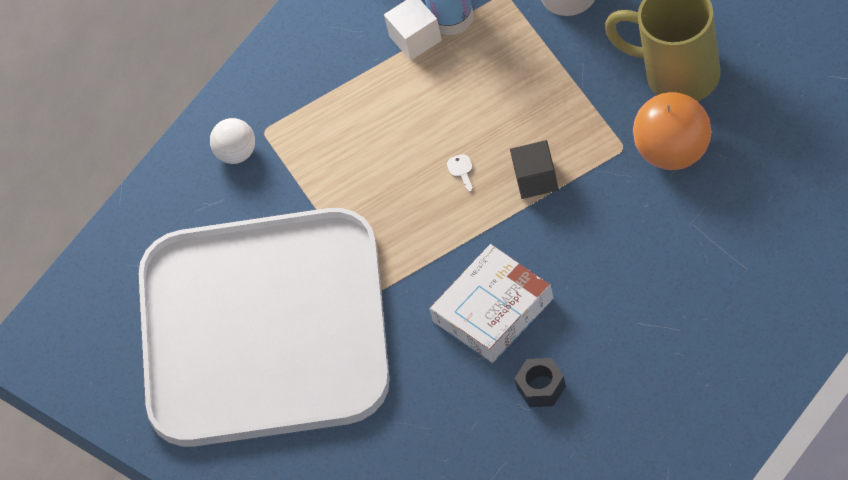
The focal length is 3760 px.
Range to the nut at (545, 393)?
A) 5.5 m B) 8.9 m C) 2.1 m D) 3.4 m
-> D
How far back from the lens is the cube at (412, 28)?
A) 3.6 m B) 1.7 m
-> A
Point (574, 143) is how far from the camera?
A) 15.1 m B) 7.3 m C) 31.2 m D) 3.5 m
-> D
